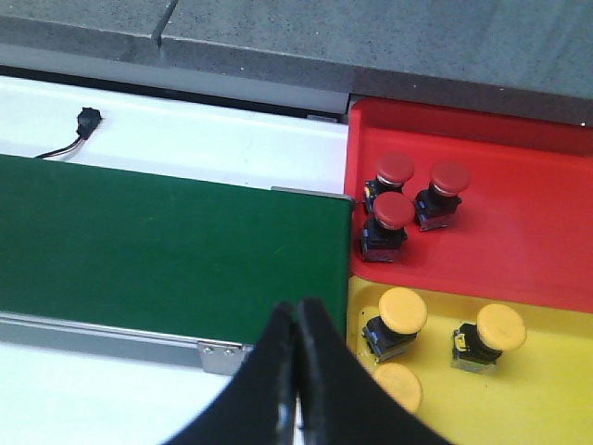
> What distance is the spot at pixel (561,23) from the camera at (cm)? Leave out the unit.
57.6
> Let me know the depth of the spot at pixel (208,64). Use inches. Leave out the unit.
20.7
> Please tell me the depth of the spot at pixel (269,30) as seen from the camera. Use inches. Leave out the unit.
20.6
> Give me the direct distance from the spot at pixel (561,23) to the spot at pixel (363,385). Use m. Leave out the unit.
0.652
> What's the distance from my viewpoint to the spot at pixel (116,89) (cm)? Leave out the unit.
58.8
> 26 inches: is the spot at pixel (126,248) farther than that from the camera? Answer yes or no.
no
